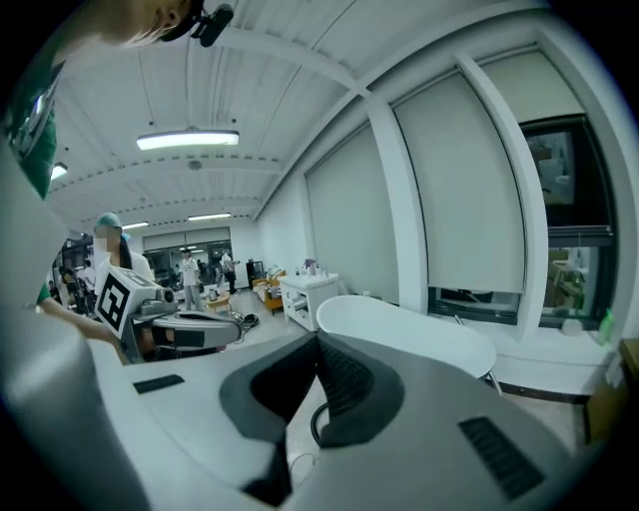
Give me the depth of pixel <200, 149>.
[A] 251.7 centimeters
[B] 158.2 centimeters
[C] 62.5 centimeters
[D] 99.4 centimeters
B
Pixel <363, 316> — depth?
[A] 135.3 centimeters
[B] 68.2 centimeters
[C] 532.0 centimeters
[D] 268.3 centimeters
A
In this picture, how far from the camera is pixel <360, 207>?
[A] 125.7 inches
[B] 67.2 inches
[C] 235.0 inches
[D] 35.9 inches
B
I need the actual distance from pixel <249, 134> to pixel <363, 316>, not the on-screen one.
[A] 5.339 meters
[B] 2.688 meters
B
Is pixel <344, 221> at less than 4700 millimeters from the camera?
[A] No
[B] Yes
B
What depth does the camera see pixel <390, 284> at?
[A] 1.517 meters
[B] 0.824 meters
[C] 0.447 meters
A
